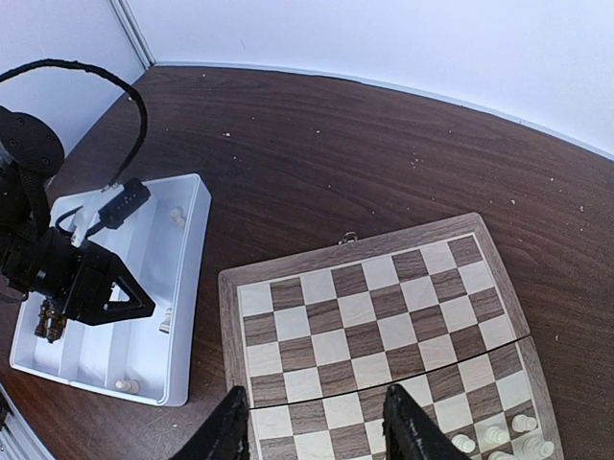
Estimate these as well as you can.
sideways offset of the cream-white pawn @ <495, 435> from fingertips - Right: 0.158 metres
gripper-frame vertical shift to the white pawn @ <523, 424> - Down: 0.144 metres
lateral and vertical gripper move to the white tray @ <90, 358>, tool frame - Left: 0.272 metres, then down: 0.185 metres
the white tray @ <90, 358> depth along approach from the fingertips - 0.158 metres
